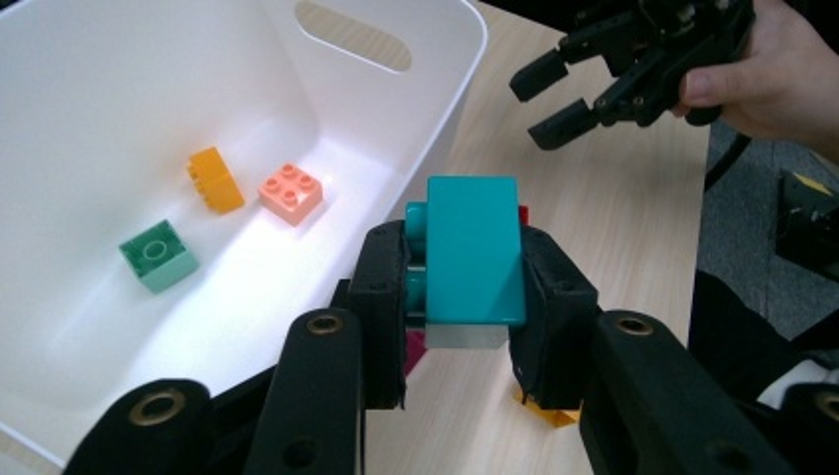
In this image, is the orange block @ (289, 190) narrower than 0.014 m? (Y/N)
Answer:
N.
